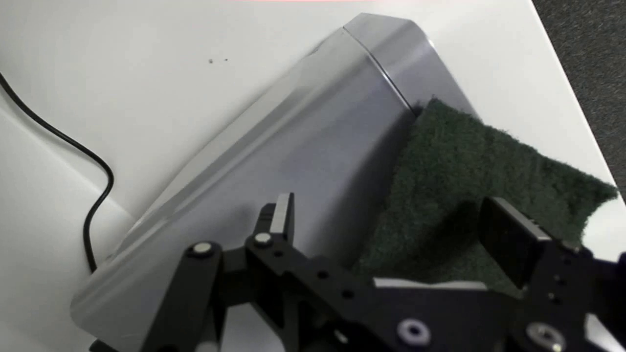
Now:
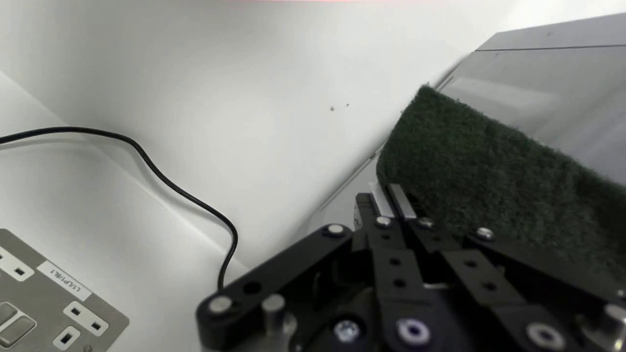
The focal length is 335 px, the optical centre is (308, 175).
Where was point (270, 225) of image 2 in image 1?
[147, 169]
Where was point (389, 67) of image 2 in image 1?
[267, 28]
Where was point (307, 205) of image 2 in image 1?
[184, 154]
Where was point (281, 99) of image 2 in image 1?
[158, 43]
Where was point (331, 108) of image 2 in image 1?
[210, 61]
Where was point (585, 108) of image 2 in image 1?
[314, 96]
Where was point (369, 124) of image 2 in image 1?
[247, 83]
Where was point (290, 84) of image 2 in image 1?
[167, 29]
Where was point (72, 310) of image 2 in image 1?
out of view
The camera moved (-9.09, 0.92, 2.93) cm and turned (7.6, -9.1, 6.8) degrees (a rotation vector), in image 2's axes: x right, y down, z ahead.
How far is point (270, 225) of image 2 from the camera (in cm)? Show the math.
Same point in image 1: (147, 169)
Lens distortion: small
Without the rotation = (147, 169) rotated by (-7.6, 9.1, -6.8) degrees = (210, 228)
Disparity in x = 210 - 270 = -60 px
Pixels from centre = 210 - 308 = -98 px
Depth = (focal length * move right - pixels from centre * move ahead) / disparity = (335 * (-9.09) - (-98) * 2.93) / (-60) = (-3045.15 - (-287.14)) / (-60) = -2758.01 / (-60) = 46.0 cm
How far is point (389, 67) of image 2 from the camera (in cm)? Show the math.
Same point in image 1: (267, 28)
Lens distortion: small
Without the rotation = (267, 28) rotated by (-7.6, 9.1, -6.8) degrees = (307, 82)
Disparity in x = 307 - 389 = -82 px
Pixels from centre = 307 - 308 = -1 px
Depth = (focal length * move right - pixels from centre * move ahead) / disparity = (335 * (-9.09) - (-1) * 2.93) / (-82) = (-3045.15 - (-2.93)) / (-82) = -3042.22 / (-82) = 37.1 cm
